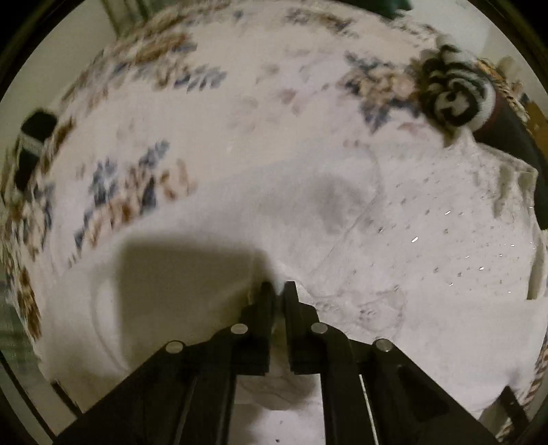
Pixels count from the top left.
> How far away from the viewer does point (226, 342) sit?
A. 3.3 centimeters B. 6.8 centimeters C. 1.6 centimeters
B. 6.8 centimeters
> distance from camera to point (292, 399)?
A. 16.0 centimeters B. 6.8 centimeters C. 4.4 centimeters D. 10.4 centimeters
D. 10.4 centimeters
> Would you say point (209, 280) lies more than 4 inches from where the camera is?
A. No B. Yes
B. Yes
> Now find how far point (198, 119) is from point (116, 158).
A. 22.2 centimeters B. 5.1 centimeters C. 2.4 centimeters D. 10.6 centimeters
D. 10.6 centimeters
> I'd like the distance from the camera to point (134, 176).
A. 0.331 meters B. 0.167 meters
B. 0.167 meters
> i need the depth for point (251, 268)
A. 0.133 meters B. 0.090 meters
A. 0.133 meters
